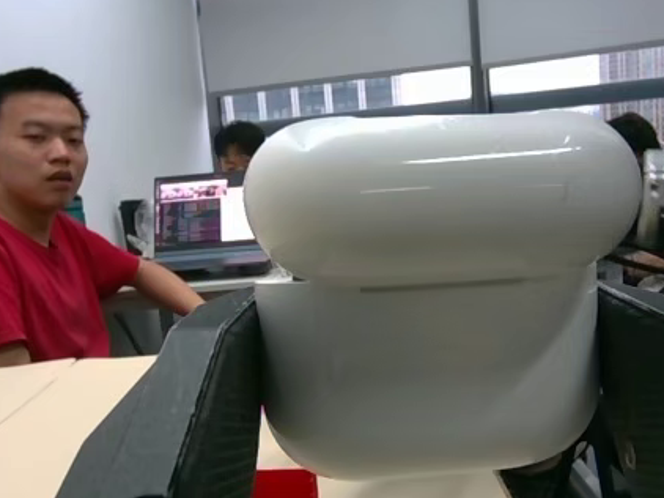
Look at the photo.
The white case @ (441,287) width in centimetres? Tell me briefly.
Something like 5.0 cm.
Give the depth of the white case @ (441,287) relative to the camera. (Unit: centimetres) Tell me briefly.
Roughly 8.6 cm from the viewpoint.
